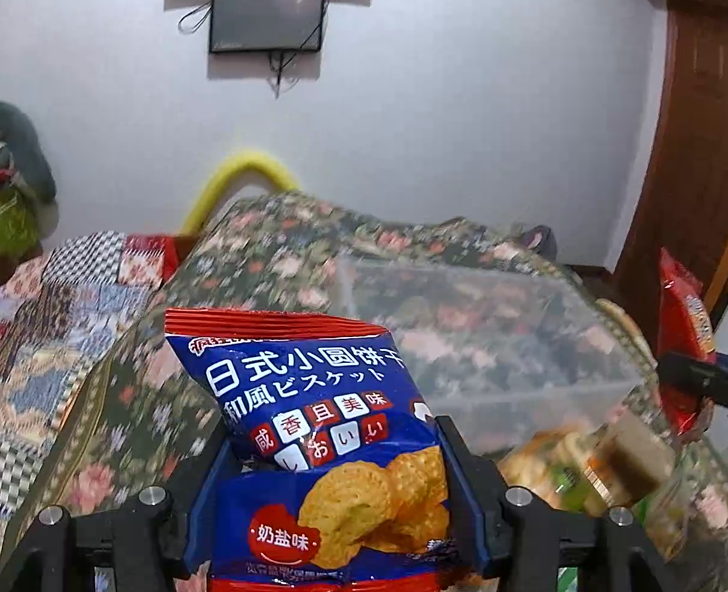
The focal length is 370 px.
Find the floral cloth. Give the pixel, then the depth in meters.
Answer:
[144,374], 0.319 meters

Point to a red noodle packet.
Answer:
[684, 331]

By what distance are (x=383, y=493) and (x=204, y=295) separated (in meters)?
0.41

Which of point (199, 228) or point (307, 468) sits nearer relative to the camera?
point (307, 468)

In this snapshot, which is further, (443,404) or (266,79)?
(266,79)

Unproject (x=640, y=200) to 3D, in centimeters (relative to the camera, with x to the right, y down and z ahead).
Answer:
(165.5, -60.7, 170.8)

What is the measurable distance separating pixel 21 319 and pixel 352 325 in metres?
0.89

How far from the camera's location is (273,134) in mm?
1295

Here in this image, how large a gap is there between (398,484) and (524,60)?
179.4 centimetres

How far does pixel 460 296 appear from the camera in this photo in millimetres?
364

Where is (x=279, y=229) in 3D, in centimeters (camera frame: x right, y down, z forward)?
(-12.7, -10.3, 54.8)

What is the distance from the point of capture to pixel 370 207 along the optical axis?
155.4cm

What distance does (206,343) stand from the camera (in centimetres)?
10.2

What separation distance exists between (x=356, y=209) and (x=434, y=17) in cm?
90.4

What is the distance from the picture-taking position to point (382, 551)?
81 mm

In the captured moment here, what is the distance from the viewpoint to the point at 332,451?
3.48 inches

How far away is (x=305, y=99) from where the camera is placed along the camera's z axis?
1.25m

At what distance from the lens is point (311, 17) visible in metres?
1.02

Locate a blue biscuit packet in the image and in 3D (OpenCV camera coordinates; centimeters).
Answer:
(319,452), at (-1.1, 3.9, 8.7)

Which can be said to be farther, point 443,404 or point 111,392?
point 111,392
